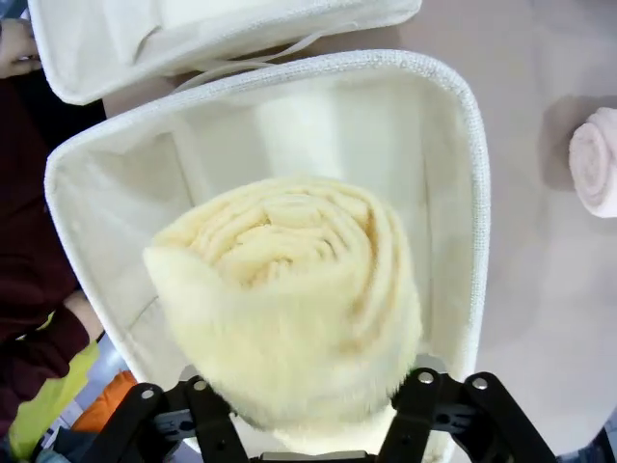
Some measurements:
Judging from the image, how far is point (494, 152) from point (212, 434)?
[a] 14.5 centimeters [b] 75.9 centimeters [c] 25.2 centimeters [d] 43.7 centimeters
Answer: c
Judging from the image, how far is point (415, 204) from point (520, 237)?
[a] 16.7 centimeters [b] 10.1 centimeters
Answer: b
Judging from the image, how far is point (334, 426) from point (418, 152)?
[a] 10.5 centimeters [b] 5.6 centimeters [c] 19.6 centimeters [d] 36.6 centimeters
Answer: c
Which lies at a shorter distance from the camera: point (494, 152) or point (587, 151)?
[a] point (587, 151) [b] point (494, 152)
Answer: a
